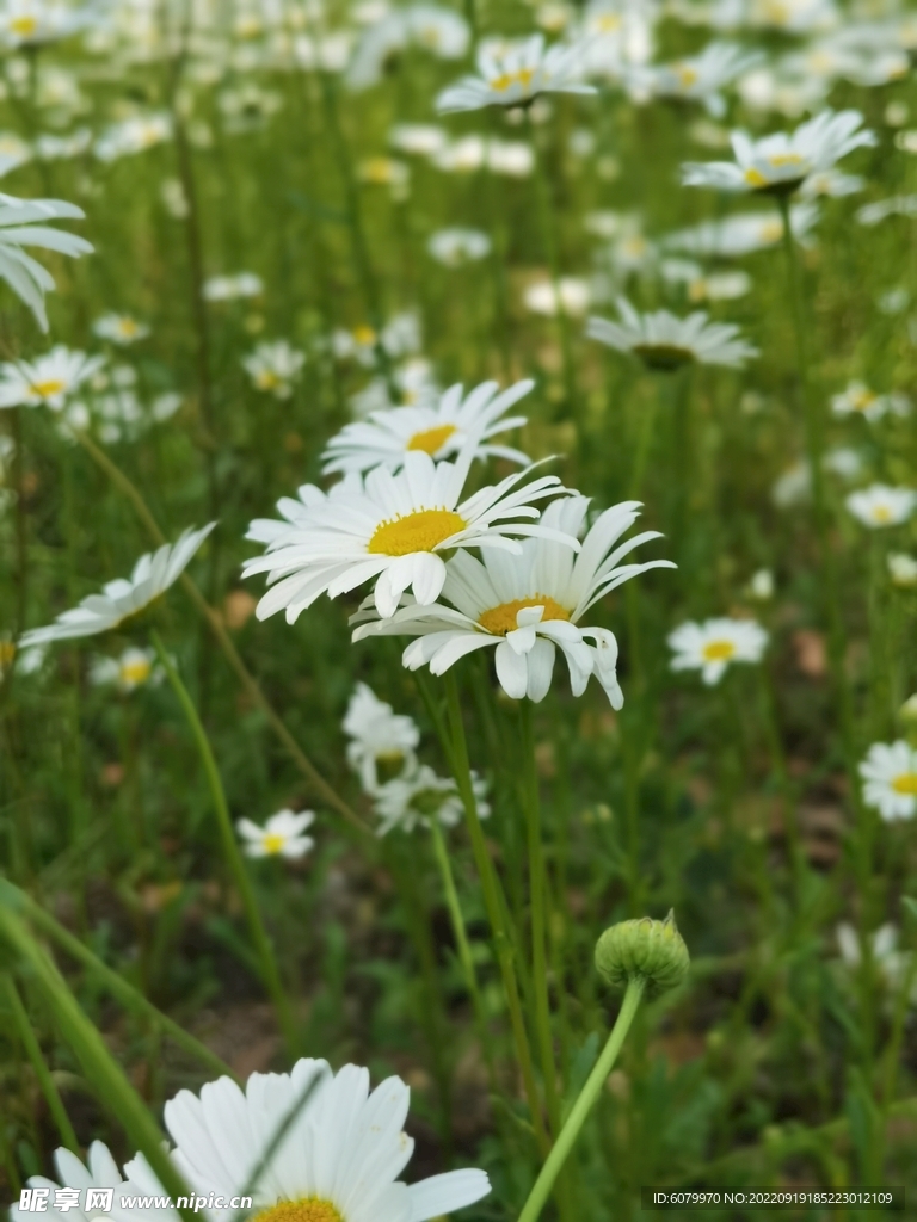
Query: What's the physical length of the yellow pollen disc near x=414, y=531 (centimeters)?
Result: 2.0 cm
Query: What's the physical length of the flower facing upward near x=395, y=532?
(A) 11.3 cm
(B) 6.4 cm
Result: B
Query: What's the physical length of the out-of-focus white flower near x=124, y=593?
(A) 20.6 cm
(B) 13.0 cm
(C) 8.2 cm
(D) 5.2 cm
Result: D
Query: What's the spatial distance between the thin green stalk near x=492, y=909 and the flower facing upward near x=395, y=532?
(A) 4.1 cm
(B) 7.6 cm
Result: B
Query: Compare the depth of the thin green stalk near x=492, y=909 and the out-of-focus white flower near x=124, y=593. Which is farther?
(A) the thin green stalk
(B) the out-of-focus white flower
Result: B
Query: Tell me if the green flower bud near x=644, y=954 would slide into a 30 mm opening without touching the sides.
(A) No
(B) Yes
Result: B
